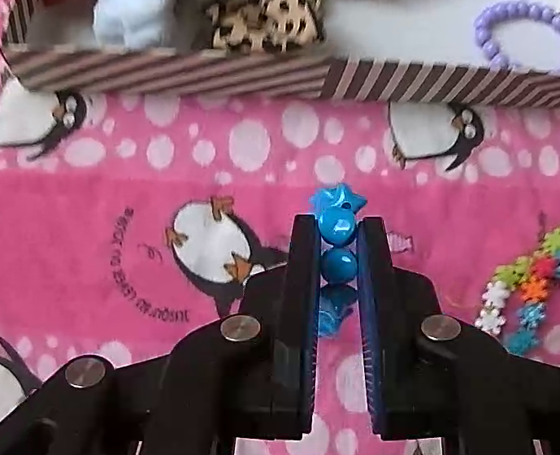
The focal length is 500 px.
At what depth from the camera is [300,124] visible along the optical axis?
22.4 centimetres

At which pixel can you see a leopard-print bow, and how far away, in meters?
[272,15], 0.201 meters

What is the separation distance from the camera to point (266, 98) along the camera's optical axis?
226 mm

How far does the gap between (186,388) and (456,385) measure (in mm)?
41

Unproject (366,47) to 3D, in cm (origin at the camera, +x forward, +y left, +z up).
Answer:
(23.9, -4.3, 9.0)

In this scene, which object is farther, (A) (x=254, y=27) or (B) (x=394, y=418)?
(A) (x=254, y=27)

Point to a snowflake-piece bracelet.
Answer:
(544,275)

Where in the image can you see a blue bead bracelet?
(339, 234)

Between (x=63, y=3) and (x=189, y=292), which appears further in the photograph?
(x=63, y=3)

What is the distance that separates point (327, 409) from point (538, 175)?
0.153 metres

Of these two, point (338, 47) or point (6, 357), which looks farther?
point (338, 47)

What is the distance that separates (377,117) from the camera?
0.229m

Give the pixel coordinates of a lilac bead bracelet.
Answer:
(528, 35)

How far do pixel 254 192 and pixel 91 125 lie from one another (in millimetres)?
81

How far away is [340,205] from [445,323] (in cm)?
5.2

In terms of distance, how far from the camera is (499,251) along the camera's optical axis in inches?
8.51

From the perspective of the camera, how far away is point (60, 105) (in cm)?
21.7

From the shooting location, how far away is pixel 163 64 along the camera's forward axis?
0.195 metres

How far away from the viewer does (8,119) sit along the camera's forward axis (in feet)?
0.697

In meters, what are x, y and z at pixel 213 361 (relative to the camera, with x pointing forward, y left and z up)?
(0.080, 0.011, -0.022)

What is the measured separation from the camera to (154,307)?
0.198 m
